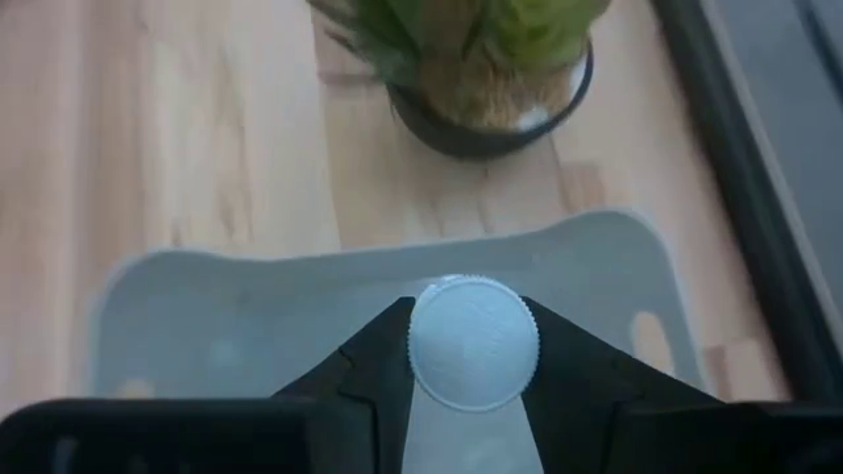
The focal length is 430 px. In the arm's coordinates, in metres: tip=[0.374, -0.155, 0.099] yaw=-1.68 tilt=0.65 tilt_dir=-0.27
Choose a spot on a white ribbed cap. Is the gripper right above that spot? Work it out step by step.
White ribbed cap: pixel (473, 344)
Where the gripper would land: (465, 312)
Gap right in the image ≈ -0.005 m
Gap up in the image ≈ -0.010 m
Image right, in the arm's axes = (cos(yaw), sin(yaw)) = (cos(-1.68), sin(-1.68)) = (-0.109, -0.994)
Image up, in the arm's axes = (-sin(yaw), cos(yaw)) = (0.994, -0.109)
Move = gap right × image right + gap up × image up = -0.005 × (-0.109, -0.994) + (-0.010) × (0.994, -0.109) = (-0.009, 0.006) m
Target = tip + move = (0.374, -0.155) + (-0.009, 0.006) = (0.365, -0.149) m
Length of the move = √((-0.009)² + 0.006²) = 0.011 m
Lined up (within 0.02 m)? 0.011 < 0.02, so yes
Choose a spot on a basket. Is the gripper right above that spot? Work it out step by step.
Basket: pixel (237, 328)
Where the gripper would land: (465, 312)
Gap right in the image ≈ -0.088 m
Gap up in the image ≈ 0.002 m
Image right, in the arm's axes = (cos(yaw), sin(yaw)) = (cos(-1.68), sin(-1.68)) = (-0.109, -0.994)
Image up, in the arm's axes = (-sin(yaw), cos(yaw)) = (0.994, -0.109)
Move = gap right × image right + gap up × image up = -0.088 × (-0.109, -0.994) + 0.002 × (0.994, -0.109) = (0.012, 0.087) m
Target = tip + move = (0.374, -0.155) + (0.012, 0.087) = (0.386, -0.068) m
Length of the move = √(0.012² + 0.087²) = 0.088 m
Lined up (within 0.02 m)? 0.088 ≥ 0.02, so no
